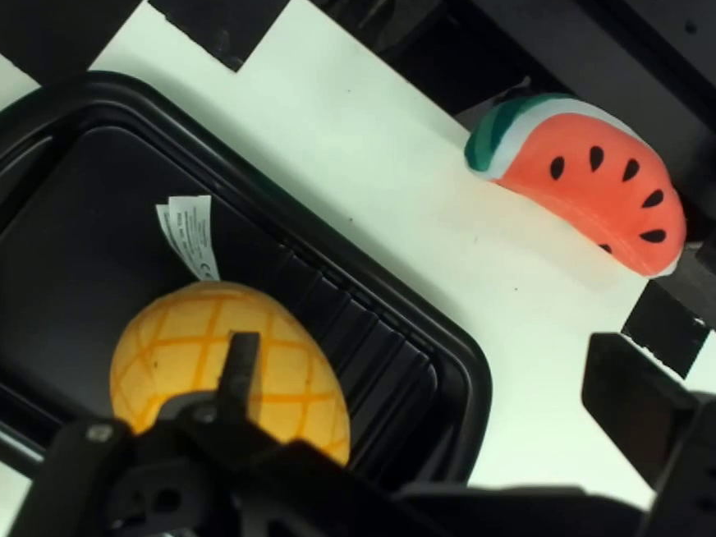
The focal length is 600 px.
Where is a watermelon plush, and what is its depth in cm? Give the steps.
Pixel: (585, 184)
Opposite edges: (562, 218), (621, 122)
Apparent span = √((621 − 562)² + (218 − 122)²) = 113 px
Physical span ≈ 4.9 cm
Depth = focal length × physical span ÷ apparent span = 600 × 4.9 ÷ 113 = 26.0 cm
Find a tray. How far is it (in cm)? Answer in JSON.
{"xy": [48, 249], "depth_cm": 26.1}
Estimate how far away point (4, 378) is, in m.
0.258
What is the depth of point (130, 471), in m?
0.108
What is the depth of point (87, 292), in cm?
26.5
